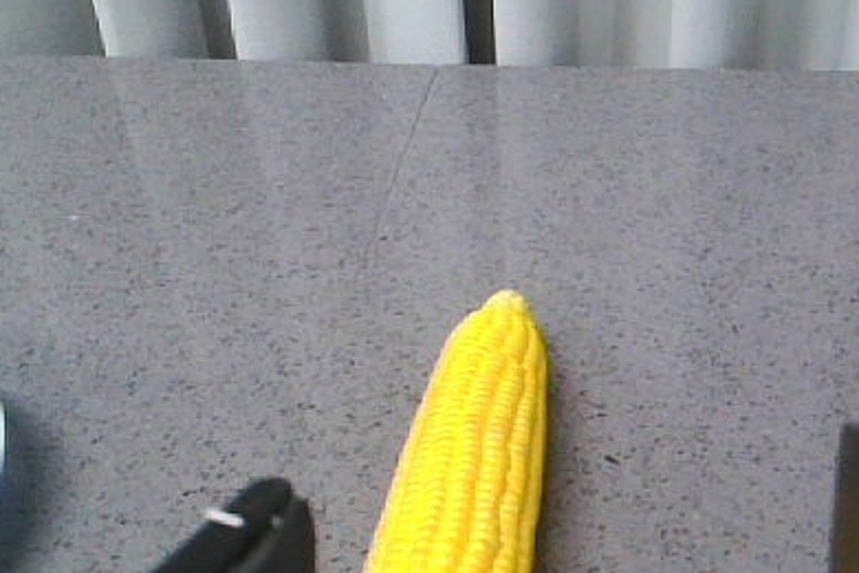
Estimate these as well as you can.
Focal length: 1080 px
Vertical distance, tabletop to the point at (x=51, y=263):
0.0 centimetres
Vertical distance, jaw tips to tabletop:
20.2 centimetres
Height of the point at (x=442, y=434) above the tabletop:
4.6 centimetres
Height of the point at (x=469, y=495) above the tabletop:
4.7 centimetres
